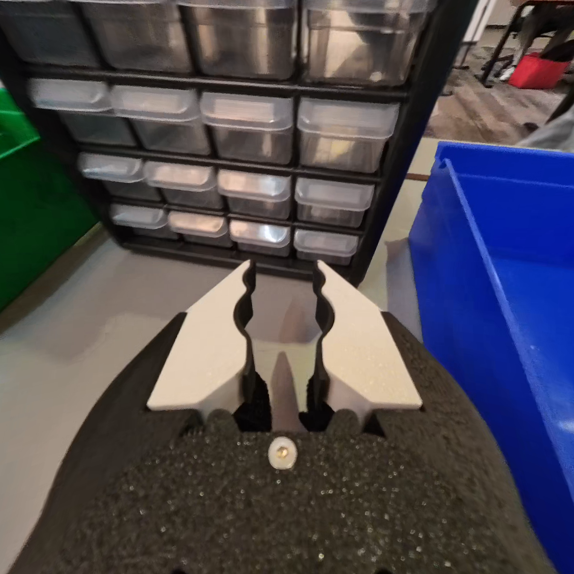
How far is the spot at pixel (x=120, y=149) from me, looking through this camera?
A: 0.185 m
B: 0.049 m
C: 0.095 m
D: 0.360 m
Answer: A
How far does the black cabinet seen at (x=391, y=174) lie from the point of view of this shot?
A: 0.150 m
B: 0.228 m
Answer: A
How far does the blue bin seen at (x=497, y=279) lie from the point of view of this shot?
A: 0.124 m
B: 0.260 m
Answer: A
how far away is the green bin seen at (x=28, y=198) from the black cabinet seen at (x=391, y=174)
A: 0.176 m
B: 0.315 m
C: 0.054 m
D: 0.098 m
Answer: B
Let me know the depth of the spot at pixel (x=127, y=307).
A: 0.103 m
B: 0.231 m
C: 0.069 m
D: 0.155 m
Answer: B
Is the distance from the camera to the green bin seen at (x=28, y=198) smaller than the distance from the camera to the spot at pixel (x=337, y=194)?
A: No
B: Yes
Answer: A
the spot at pixel (x=522, y=133) or the spot at pixel (x=50, y=71) nearer to camera
A: the spot at pixel (x=50, y=71)
B: the spot at pixel (x=522, y=133)
Answer: A
Please report the distance between the lens and the spot at pixel (x=511, y=367).
A: 0.102 m
B: 0.187 m
C: 0.031 m
D: 0.056 m
Answer: A
